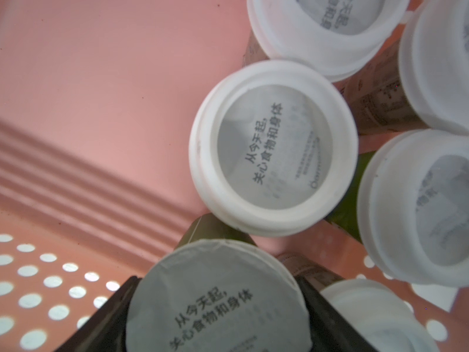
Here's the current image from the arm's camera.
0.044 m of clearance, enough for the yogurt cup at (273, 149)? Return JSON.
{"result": false}

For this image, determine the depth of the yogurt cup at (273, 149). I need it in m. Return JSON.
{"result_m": 0.085}

